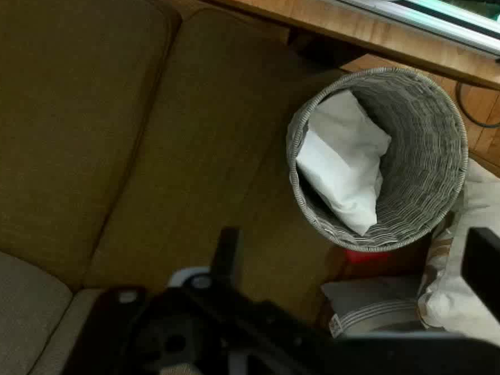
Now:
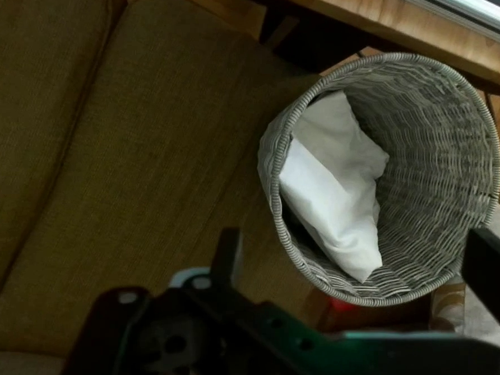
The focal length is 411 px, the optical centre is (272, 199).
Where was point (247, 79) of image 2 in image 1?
[276, 77]
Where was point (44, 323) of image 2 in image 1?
[128, 268]
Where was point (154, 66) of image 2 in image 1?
[204, 71]
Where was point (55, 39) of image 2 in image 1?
[130, 55]
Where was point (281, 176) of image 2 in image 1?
[297, 157]
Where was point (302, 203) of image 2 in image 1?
[314, 177]
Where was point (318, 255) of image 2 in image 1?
[329, 215]
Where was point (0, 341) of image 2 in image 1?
[98, 281]
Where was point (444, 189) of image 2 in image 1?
[429, 164]
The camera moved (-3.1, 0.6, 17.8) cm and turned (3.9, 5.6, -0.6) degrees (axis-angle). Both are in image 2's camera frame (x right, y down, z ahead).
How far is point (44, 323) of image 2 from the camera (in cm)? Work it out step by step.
In image 1: (128, 268)
Lens distortion: small
With the camera's turn undone = (128, 268) rotated by (-3.9, -5.6, 0.6) degrees = (78, 299)
Shift in x = 78 - 44 = 34 px
Pixels from centre = 78 - 272 = -194 px
Depth = (focal length × move right - pixels from centre × move ahead) / shift = (411 × (-3.1) - (-194) × 17.8) / 34 = (-1274.1 - (-3453.2)) / 34 = 2179.1 / 34 = 64.1 cm
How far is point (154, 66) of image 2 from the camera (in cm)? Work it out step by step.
In image 1: (204, 71)
Lens distortion: small
With the camera's turn undone = (204, 71) rotated by (-3.9, -5.6, 0.6) degrees = (165, 98)
Shift in y = 98 - 66 = 32 px
Pixels from centre = 98 - 199 = -101 px
Depth = (focal length × move down - pixels from centre × move ahead) / shift = (411 × 0.6 - (-101) × 17.8) / 32 = (246.6 - (-1797.8)) / 32 = 2044.4 / 32 = 63.9 cm
